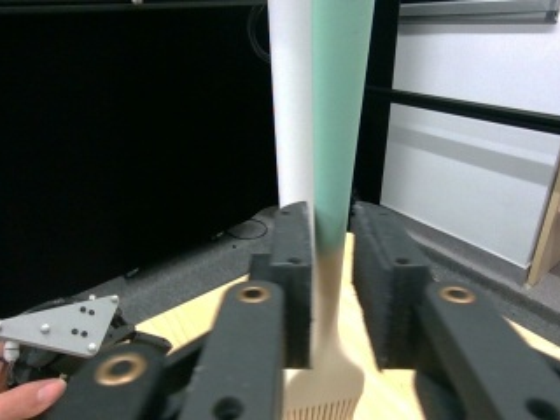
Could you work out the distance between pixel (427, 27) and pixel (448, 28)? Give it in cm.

Somewhere around 9.2 cm.

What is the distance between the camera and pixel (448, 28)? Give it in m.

Pixel (448, 28) sits about 1.347 m away.

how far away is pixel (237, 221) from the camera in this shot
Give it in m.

Its depth is about 1.819 m.

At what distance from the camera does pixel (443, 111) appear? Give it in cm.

Roughly 115.5 cm.

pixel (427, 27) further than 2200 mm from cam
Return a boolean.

False

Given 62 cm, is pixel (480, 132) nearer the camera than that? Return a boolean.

False

